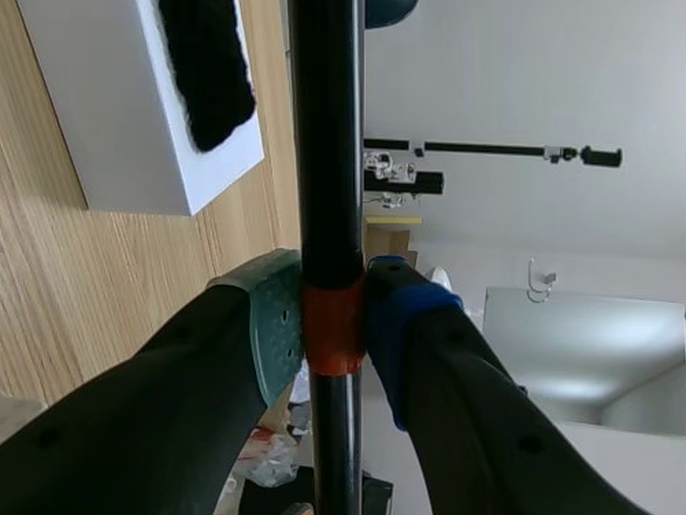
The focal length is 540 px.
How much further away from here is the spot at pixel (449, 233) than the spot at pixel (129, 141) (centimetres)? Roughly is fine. About 249 cm
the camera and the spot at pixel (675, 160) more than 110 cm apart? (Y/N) Y
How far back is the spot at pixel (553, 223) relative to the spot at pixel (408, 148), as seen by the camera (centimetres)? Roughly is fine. About 129 cm
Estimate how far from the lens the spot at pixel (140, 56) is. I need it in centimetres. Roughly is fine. About 29 cm
